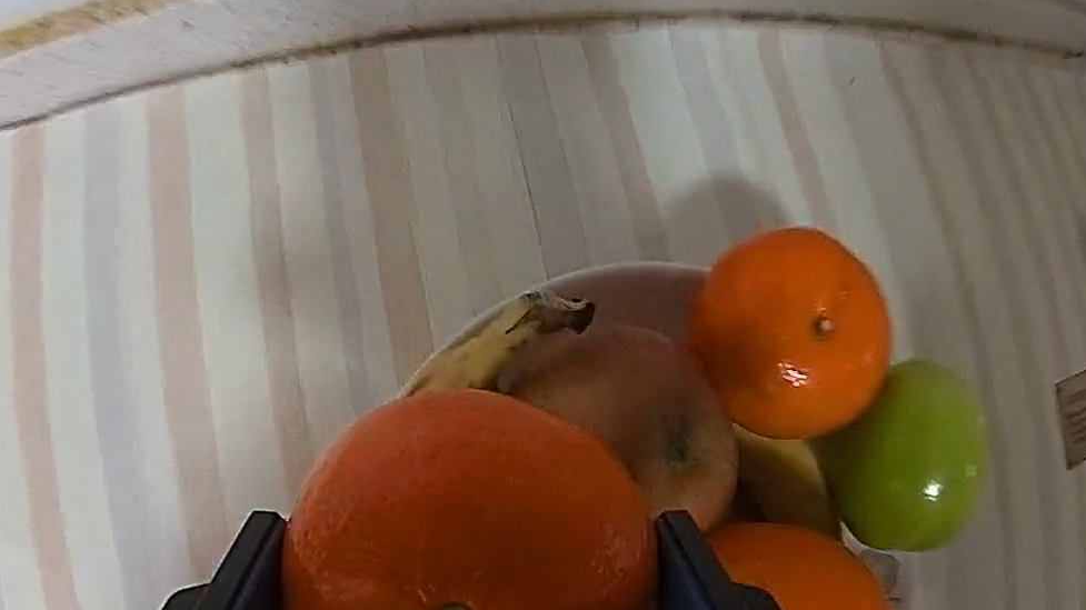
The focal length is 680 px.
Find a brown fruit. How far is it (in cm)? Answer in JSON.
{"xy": [630, 387], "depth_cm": 16.0}
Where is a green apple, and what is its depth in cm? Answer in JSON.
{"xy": [903, 472], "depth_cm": 17.0}
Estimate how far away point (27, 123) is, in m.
0.234
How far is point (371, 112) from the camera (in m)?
0.249
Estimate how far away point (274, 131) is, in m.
0.243
